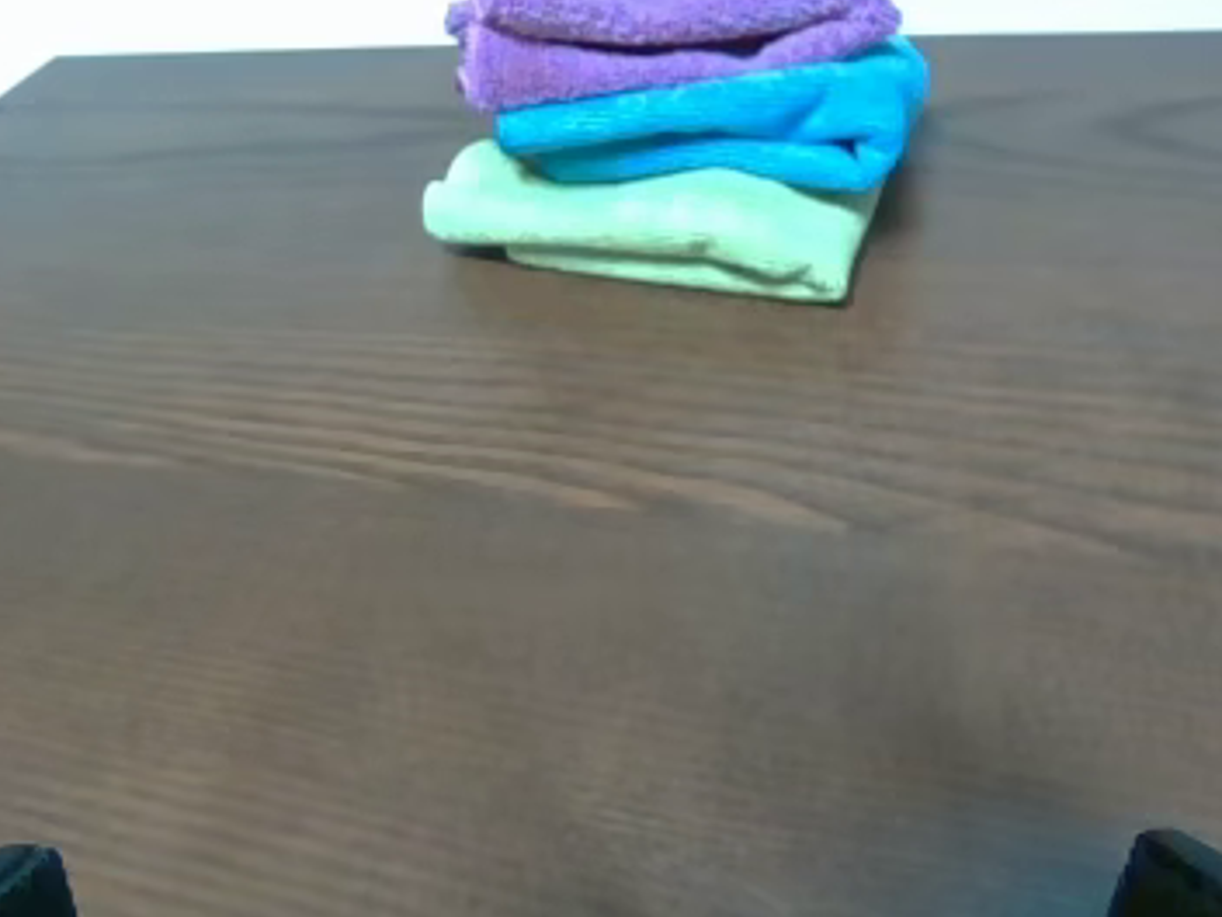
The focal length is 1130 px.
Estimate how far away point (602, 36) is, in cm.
38.0
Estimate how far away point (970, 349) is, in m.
0.37
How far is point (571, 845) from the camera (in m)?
0.26
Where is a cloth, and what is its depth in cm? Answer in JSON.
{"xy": [706, 230], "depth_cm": 38.4}
